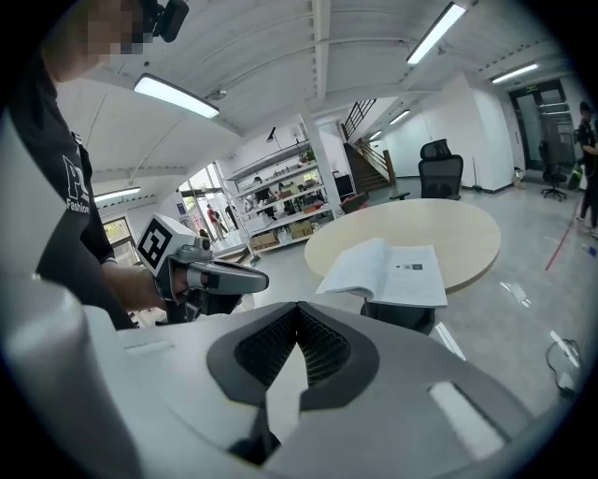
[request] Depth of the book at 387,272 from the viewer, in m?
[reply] 0.367 metres, roughly.
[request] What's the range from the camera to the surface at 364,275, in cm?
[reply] Somewhere near 37.1 centimetres.
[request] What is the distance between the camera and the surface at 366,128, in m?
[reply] Somewhere near 4.372 metres.
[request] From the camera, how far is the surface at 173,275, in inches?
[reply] 5.5 inches from the camera.
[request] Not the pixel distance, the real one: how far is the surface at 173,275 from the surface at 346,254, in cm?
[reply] It comes to 54.1 centimetres.
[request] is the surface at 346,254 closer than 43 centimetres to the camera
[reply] No.
